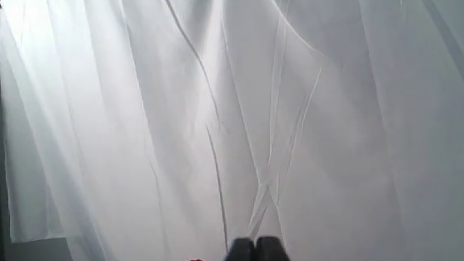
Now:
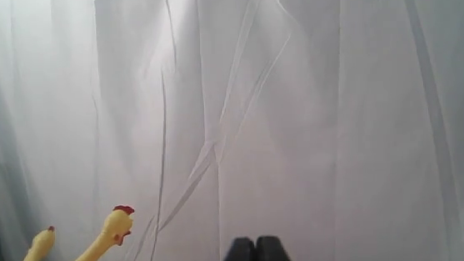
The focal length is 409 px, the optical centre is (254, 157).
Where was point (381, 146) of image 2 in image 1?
[435, 158]
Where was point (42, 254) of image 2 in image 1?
out of view
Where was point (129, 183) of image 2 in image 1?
[195, 236]
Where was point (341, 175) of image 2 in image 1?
[400, 194]
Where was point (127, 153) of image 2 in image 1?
[188, 209]
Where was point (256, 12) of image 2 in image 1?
[285, 55]
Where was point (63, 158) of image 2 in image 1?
[133, 223]
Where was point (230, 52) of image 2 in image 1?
[266, 97]
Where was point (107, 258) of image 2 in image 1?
out of view
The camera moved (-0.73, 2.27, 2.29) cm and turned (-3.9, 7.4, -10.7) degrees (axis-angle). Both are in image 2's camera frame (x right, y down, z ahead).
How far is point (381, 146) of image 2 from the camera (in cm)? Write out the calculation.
Match in image 1: (435, 158)
Lens distortion: small
With the camera's turn undone = (435, 158) rotated by (3.9, -7.4, 10.7) degrees = (375, 158)
Disparity in y = 158 - 146 = 12 px
Pixels from centre = 158 - 157 = 1 px
Depth = (focal length × move down - pixels from centre × move ahead) / disparity = (409 × 2.27 - 1 × 2.29) / 12 = (928.43 - 2.29) / 12 = 926.14 / 12 = 77.2 cm
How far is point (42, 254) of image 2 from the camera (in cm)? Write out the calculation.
Match in image 1: out of view, so can't triangulate
Depth by eye ≈ 80.3 cm
